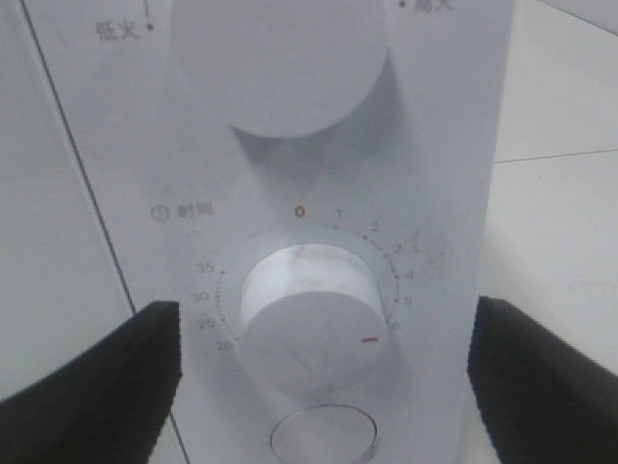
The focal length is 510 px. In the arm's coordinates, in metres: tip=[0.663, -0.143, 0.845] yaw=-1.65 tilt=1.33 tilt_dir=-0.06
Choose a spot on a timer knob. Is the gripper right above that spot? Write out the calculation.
Timer knob: pixel (312, 323)
Going straight down, the gripper lands at: (325, 336)
Offset right in the image ≈ -0.003 m
Offset up in the image ≈ 0.002 m
Image right, in the arm's axes = (cos(yaw), sin(yaw)) = (cos(-1.65), sin(-1.65)) = (-0.079, -0.997)
Image up, in the arm's axes = (-sin(yaw), cos(yaw)) = (0.997, -0.079)
Move = offset right × image right + offset up × image up = -0.003 × (-0.079, -0.997) + 0.002 × (0.997, -0.079) = (0.002, 0.003) m
New position = tip + move = (0.663, -0.143) + (0.002, 0.003) = (0.665, -0.140) m
Length of the move = √(0.002² + 0.003²) = 0.004 m
Lined up (within 0.02 m)? 0.004 < 0.02, so yes
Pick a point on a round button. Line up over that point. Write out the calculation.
Round button: pixel (323, 437)
Going straight down, the gripper lands at: (325, 336)
Offset right in the image ≈ -0.003 m
Offset up in the image ≈ 0.015 m (measured parallel to the ground, though from here the point appears below the landing spot)
Image right, in the arm's axes = (cos(yaw), sin(yaw)) = (cos(-1.65), sin(-1.65)) = (-0.079, -0.997)
Image up, in the arm's axes = (-sin(yaw), cos(yaw)) = (0.997, -0.079)
Move = offset right × image right + offset up × image up = -0.003 × (-0.079, -0.997) + 0.015 × (0.997, -0.079) = (0.015, 0.002) m
New position = tip + move = (0.663, -0.143) + (0.015, 0.002) = (0.678, -0.141) m
Length of the move = √(0.015² + 0.002²) = 0.015 m
Already lined up (within 0.02 m)? 0.015 < 0.02, so yes
